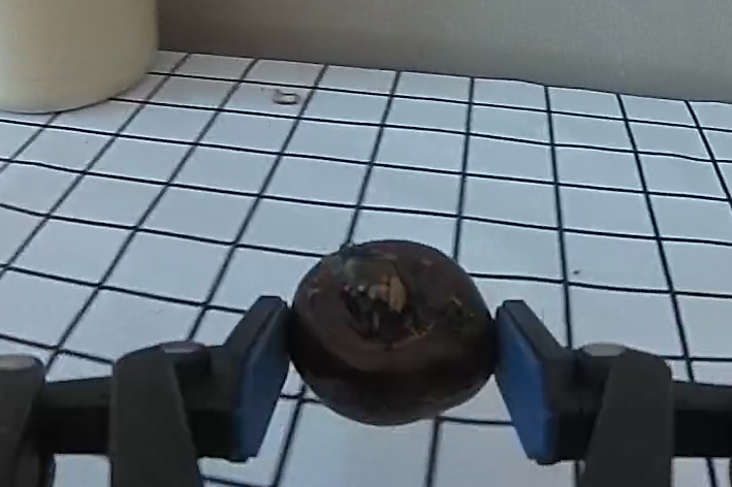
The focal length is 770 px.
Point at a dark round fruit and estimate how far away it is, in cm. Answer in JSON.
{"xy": [391, 325], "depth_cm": 13.2}
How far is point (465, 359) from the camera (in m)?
0.131
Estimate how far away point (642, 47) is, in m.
0.492
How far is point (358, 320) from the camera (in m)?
0.133
